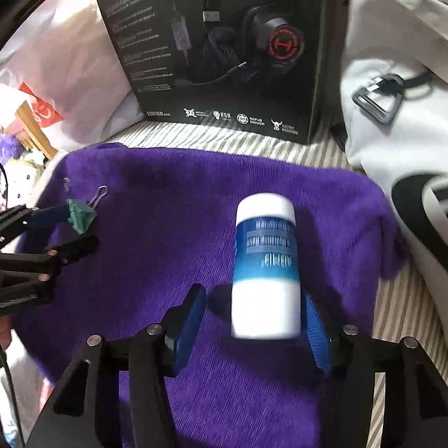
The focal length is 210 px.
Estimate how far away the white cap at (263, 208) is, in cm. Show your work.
Physical size ≈ 3.2 cm
Endpoints: (237, 209), (293, 208)
Apparent size = sqrt((293 - 237)^2 + (209 - 208)^2) = 56 px
Distance from the camera = focal length * physical size / apparent size = 210 * 3.2 / 56 = 12.0 cm
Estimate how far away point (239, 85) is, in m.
0.149
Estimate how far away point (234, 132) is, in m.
0.202
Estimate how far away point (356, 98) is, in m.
0.107
